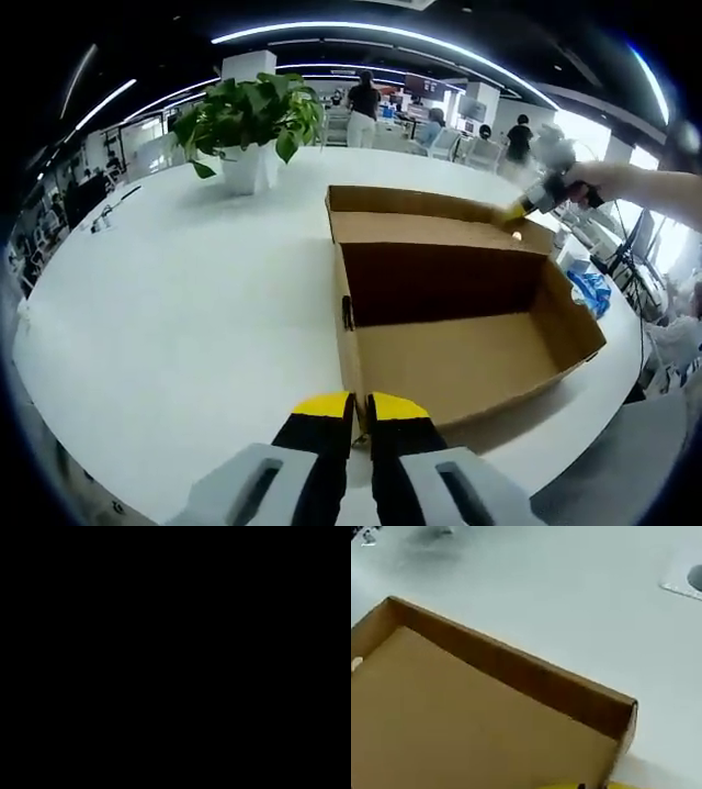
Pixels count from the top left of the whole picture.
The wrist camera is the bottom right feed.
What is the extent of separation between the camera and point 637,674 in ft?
0.69

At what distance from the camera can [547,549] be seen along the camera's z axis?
1.115ft

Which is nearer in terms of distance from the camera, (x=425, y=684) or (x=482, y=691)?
(x=482, y=691)

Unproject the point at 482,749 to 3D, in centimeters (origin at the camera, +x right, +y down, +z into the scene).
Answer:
(-3.1, 5.9, 17.0)

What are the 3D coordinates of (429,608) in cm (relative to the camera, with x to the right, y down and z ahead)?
(-15.0, -7.3, 39.3)

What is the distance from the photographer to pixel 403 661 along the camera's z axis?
0.841 ft

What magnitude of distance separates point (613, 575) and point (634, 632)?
7.8 centimetres

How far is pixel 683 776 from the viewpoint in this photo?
0.520 feet

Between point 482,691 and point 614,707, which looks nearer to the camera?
point 614,707

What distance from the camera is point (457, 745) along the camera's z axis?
7.00 inches

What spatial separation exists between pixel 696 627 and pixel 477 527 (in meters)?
0.41

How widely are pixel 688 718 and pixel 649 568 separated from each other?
0.17m

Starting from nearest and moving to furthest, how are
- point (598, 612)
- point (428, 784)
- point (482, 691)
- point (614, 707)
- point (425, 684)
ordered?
1. point (614, 707)
2. point (428, 784)
3. point (482, 691)
4. point (425, 684)
5. point (598, 612)

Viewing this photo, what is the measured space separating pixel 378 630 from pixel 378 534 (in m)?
0.83

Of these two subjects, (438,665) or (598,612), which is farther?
(598,612)

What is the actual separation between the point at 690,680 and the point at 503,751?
15.3 centimetres

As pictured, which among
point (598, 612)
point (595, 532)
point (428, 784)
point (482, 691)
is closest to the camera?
point (428, 784)

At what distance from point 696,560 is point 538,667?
0.22 metres

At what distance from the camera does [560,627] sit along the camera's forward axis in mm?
268

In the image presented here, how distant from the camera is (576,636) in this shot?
25.5 cm

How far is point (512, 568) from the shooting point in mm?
350

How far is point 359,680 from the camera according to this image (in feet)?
0.87

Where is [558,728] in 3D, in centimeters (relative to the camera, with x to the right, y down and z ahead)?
(1.9, 4.4, 16.3)
